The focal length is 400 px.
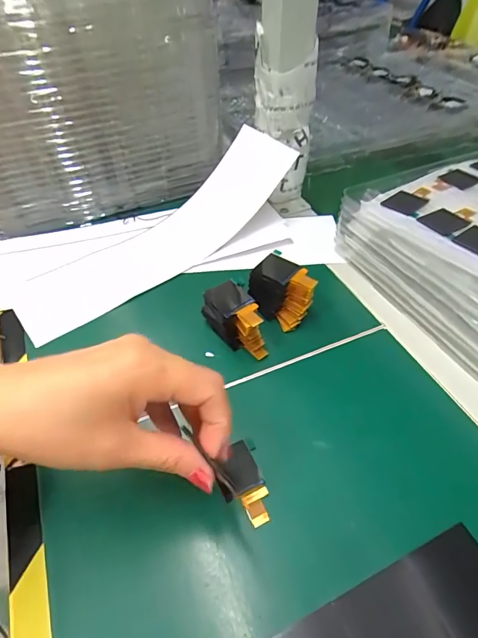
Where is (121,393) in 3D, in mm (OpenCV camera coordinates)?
(-53, 34, 178)

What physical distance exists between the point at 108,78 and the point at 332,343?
32.1 cm

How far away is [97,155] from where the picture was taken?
413 mm

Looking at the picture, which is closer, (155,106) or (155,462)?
(155,462)

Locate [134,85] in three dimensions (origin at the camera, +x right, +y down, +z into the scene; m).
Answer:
(-0.102, -0.228, 0.385)

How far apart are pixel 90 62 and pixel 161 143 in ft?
0.32

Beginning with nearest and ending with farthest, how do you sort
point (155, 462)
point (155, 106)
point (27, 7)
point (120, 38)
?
1. point (155, 462)
2. point (27, 7)
3. point (120, 38)
4. point (155, 106)

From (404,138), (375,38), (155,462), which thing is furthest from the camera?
(375,38)

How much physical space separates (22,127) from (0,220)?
0.10 meters

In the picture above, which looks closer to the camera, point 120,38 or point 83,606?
point 83,606

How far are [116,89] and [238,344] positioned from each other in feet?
0.90

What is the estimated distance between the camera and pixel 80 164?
412 mm

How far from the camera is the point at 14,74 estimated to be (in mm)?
340

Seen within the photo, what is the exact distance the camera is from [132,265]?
0.44 metres

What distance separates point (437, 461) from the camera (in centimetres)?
28.7

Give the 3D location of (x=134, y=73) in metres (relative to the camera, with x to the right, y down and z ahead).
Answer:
(-0.100, -0.235, 0.379)

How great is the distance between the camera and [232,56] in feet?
2.24

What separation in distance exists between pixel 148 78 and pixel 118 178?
0.11 metres

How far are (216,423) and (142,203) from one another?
0.35 metres

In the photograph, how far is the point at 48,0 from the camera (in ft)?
1.07

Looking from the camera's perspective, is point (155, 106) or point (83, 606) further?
point (155, 106)

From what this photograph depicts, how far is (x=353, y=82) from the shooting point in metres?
0.68

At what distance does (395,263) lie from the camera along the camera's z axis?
0.34m
